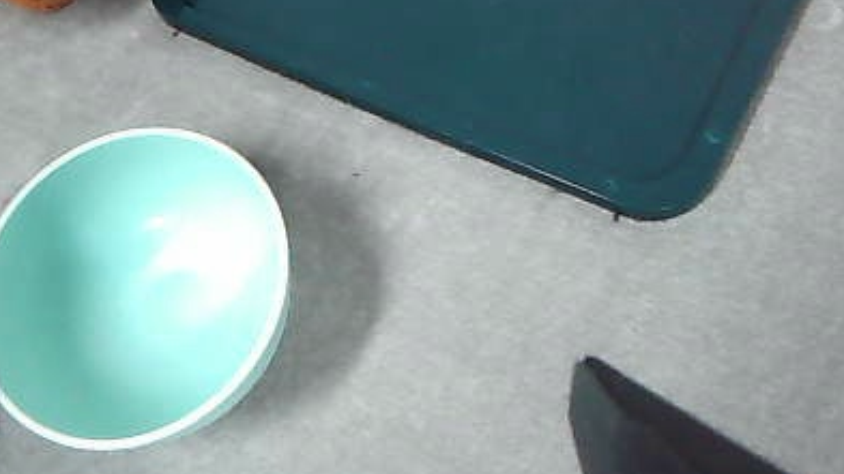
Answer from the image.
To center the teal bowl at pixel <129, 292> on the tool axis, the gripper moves 2.5 in to the left and 4.9 in down.
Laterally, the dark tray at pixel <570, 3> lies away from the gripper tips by 4.7 in to the right.
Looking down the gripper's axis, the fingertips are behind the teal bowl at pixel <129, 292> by 9.9 in.
